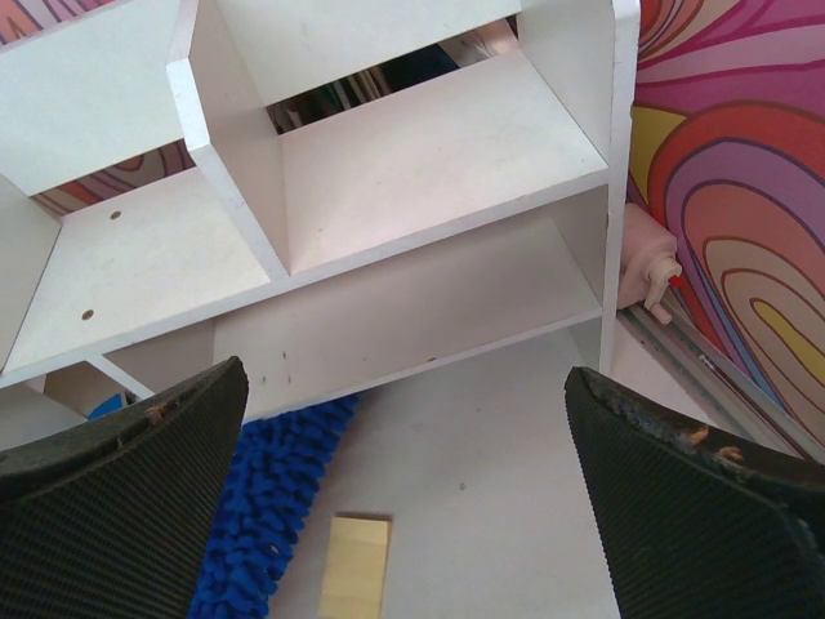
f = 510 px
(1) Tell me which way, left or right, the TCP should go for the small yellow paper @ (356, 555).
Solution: left
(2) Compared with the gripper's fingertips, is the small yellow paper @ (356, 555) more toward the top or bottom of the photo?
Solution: bottom
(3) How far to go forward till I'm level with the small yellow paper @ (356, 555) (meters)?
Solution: about 0.036 meters
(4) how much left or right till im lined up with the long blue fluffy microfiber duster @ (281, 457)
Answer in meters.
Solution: 0.099 meters to the left
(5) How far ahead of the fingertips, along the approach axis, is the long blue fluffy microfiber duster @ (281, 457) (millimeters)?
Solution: about 83 millimeters
